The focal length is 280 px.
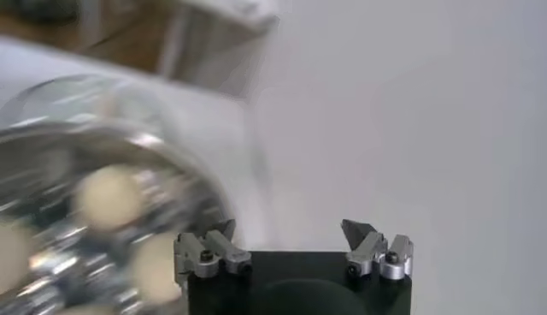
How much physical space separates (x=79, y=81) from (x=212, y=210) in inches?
20.13

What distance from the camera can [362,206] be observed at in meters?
0.423

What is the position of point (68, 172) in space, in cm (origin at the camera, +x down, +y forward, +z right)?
(1.7, 34.3, -25.7)

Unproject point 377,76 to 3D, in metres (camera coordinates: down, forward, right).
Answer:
(-0.127, 0.432, 0.156)

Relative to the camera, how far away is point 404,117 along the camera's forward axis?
0.377 m

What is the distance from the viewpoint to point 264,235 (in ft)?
1.991

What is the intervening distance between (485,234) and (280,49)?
605 millimetres

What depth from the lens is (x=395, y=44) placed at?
40.9 cm

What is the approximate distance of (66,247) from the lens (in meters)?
0.313

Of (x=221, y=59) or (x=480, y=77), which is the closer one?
(x=480, y=77)

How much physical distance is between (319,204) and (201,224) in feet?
0.792

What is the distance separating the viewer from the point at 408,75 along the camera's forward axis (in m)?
0.382

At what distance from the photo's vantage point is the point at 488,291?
269mm

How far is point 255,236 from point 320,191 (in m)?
0.182

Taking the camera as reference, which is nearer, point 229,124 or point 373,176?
point 373,176

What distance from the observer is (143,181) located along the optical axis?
0.351m

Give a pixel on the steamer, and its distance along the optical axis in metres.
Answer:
(102,214), 0.324 metres
